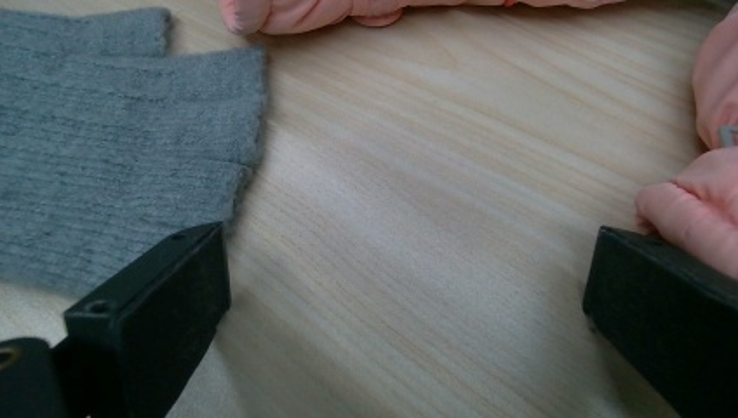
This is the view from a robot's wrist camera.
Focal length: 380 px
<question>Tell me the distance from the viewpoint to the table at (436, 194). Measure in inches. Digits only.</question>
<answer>4.5</answer>
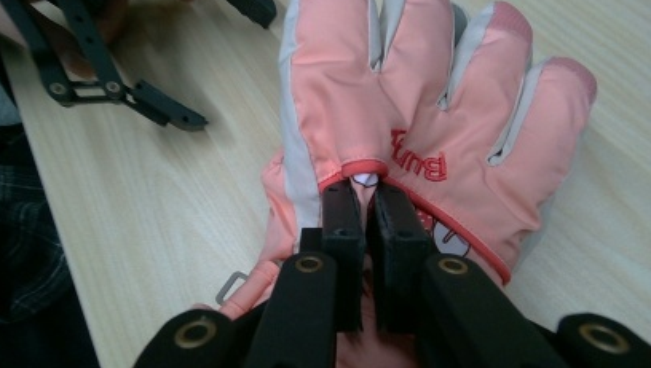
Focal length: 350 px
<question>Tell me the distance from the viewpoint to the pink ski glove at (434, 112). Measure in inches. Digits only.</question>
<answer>4.9</answer>
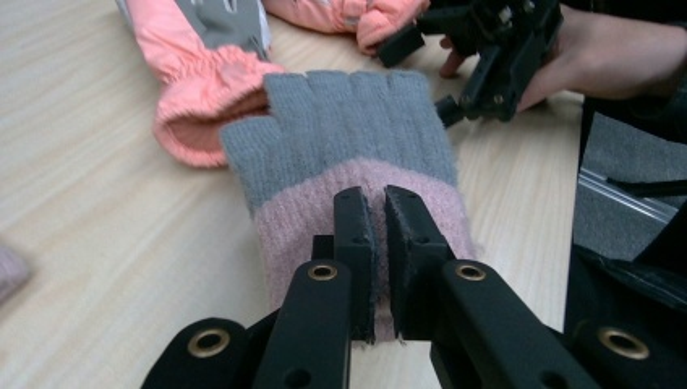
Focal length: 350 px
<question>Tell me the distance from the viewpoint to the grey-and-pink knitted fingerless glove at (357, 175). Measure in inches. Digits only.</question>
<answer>5.1</answer>
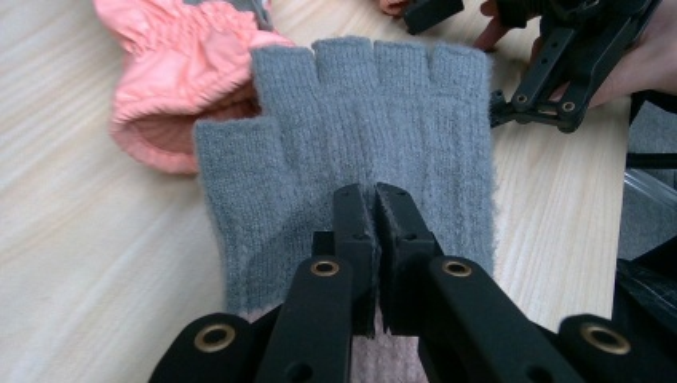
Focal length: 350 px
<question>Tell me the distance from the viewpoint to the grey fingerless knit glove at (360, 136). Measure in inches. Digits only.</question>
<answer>4.8</answer>
